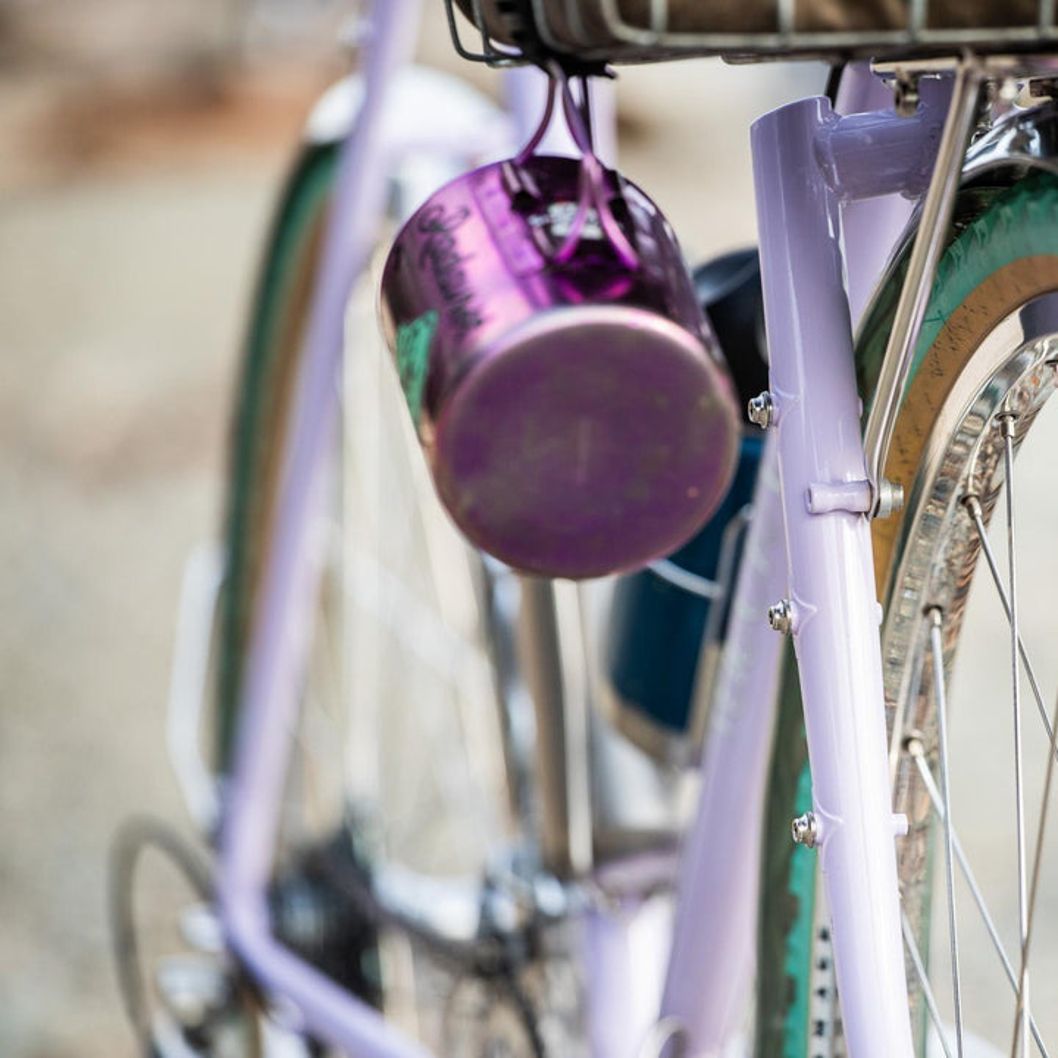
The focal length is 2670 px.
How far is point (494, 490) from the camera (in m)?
0.71
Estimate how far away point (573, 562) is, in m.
0.74
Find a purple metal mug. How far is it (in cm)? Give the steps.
Pixel: (559, 368)
Opposite edges: (482, 168), (635, 565)
Apparent span = sqrt((635 - 482)^2 + (565 - 168)^2) = 425 px
Real span: about 11.4 cm
Depth = focal length * real span / apparent span = 2670 * 11.4 / 425 = 71.6 cm
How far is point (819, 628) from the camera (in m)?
0.73
